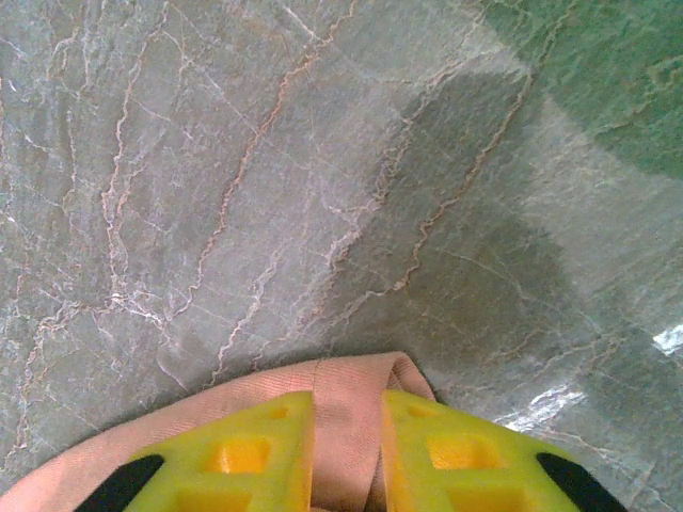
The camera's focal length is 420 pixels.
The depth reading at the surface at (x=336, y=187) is 0.099 metres.
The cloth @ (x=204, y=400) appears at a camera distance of 0.123 metres.
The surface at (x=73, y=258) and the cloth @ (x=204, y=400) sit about 0.059 metres from each other.
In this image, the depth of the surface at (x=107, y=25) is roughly 0.103 metres.
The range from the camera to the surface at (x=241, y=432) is 0.071 metres.
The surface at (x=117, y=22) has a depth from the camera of 0.102 metres.
